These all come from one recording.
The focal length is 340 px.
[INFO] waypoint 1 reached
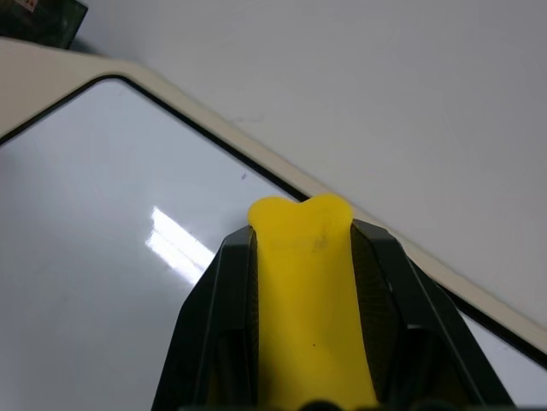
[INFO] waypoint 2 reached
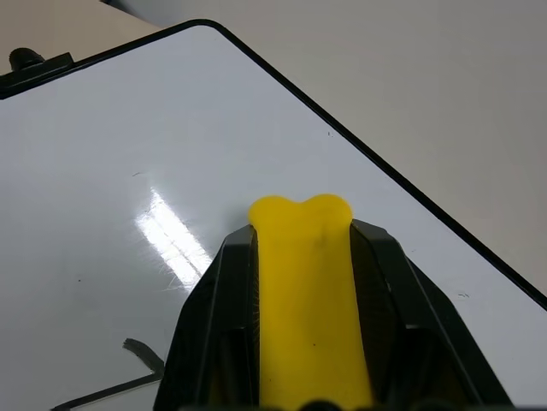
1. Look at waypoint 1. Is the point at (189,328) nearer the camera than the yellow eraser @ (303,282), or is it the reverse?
the point at (189,328)
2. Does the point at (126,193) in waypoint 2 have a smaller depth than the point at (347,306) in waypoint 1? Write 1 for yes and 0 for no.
0
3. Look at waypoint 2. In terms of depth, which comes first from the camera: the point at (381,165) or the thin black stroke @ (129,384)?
the thin black stroke @ (129,384)
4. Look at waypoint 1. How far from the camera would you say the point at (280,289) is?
93 mm
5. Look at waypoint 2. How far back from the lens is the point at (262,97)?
137 mm
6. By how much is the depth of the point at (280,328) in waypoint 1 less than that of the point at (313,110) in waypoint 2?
47 mm
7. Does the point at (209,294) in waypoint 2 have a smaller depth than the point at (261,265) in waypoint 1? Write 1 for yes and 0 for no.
1
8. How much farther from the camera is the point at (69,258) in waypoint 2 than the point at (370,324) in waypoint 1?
32 mm
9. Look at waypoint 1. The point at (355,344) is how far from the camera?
85 mm
